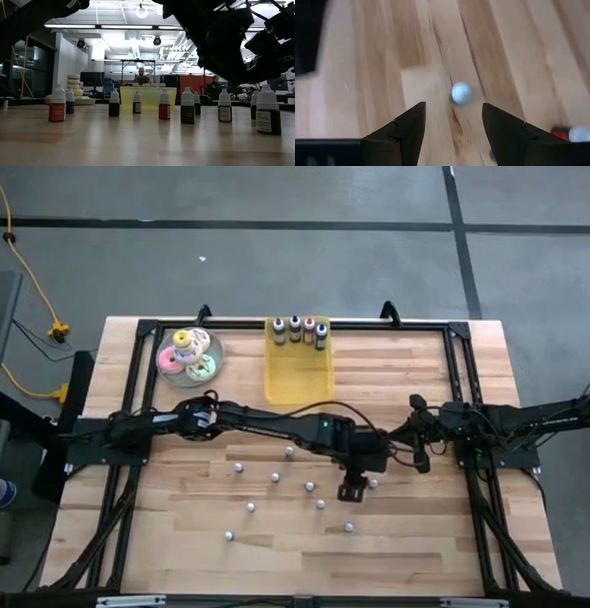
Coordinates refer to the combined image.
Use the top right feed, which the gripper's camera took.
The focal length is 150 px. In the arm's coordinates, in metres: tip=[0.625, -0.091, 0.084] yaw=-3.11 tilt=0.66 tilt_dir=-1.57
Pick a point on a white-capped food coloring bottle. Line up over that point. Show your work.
White-capped food coloring bottle: at (577, 134)
Where the gripper would land: (451, 117)
Error right in the image ≈ 0.117 m
Error up in the image ≈ -0.019 m
Image right, in the arm's axes = (cos(yaw), sin(yaw)) = (cos(-3.11), sin(-3.11)) = (-1.000, -0.032)
Image up, in the arm's axes = (-sin(yaw), cos(yaw)) = (0.032, -1.000)
Move = error right × image right + error up × image up = 0.117 × (-1.000, -0.032) + (-0.019) × (0.032, -1.000) = (-0.118, 0.015) m
Target = tip + move = (0.625, -0.091) + (-0.118, 0.015) = (0.507, -0.076) m
Length of the move = √((-0.118)² + 0.015²) = 0.119 m
Lined up before moving (within 0.02 m)? 0.119 ≥ 0.02, so no
